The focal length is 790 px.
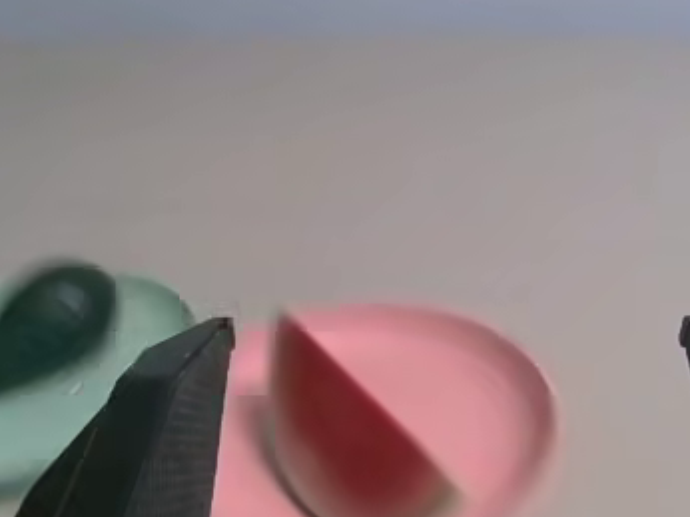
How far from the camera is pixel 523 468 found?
0.371 m

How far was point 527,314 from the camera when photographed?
503mm

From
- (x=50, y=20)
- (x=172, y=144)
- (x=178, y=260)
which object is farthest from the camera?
(x=50, y=20)

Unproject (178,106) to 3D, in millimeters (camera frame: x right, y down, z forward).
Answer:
(-183, -166, 889)

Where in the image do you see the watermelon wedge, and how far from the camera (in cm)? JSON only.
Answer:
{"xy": [345, 450], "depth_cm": 33.6}

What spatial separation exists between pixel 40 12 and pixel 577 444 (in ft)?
2.980

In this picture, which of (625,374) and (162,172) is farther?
(162,172)

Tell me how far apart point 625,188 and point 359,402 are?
1.371ft

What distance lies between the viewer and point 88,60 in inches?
41.34

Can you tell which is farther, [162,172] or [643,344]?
[162,172]

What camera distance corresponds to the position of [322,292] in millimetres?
539

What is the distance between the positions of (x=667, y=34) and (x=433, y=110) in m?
0.353

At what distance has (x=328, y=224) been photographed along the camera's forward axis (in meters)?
0.628

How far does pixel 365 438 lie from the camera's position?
1.088 ft

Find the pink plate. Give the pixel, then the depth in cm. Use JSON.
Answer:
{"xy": [493, 400], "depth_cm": 40.9}

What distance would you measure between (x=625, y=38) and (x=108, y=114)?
2.086 feet

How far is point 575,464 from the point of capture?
38.3cm

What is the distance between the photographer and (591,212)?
2.045ft

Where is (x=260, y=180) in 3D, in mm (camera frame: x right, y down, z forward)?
(-74, -68, 706)
